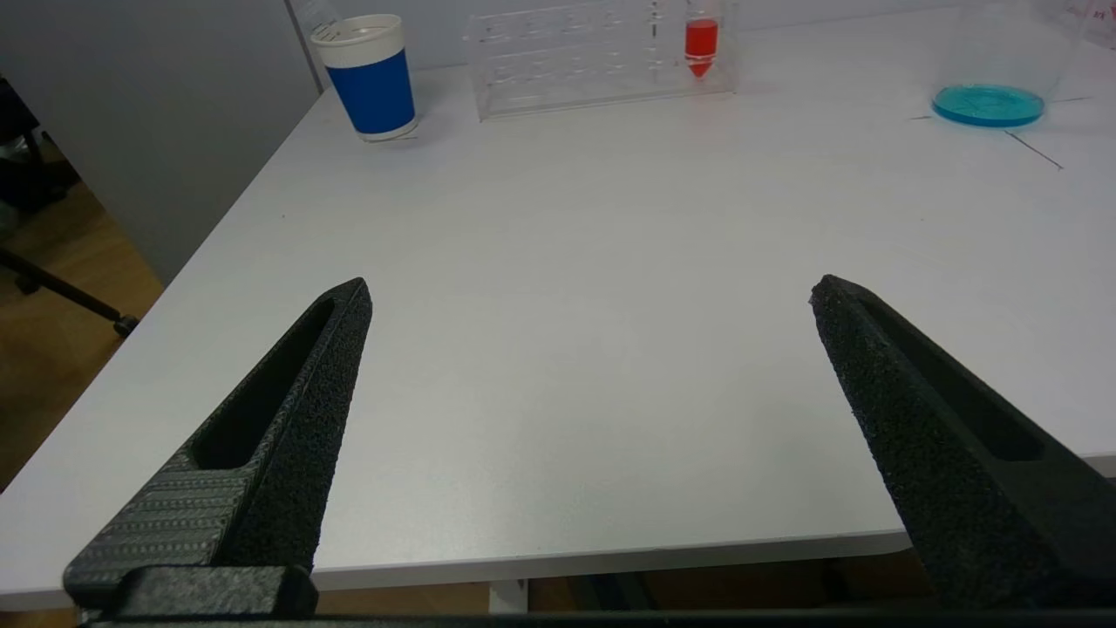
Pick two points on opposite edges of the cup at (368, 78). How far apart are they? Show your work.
Actual span ≈ 6.6 cm
Opposite edges: (333, 84), (408, 73)
Span in pixels = √((408 − 333)² + (84 − 73)²) = 76 px
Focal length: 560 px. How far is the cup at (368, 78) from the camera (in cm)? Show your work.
Depth = focal length × actual span / span in pixels = 560 × 6.6 / 76 = 48.6 cm
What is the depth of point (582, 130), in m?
0.493
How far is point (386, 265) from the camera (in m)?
0.374
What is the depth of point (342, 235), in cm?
41.0
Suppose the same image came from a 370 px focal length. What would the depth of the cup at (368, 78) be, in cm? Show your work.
Depth = focal length × actual span / span in pixels = 370 × 6.6 / 76 = 32.1 cm
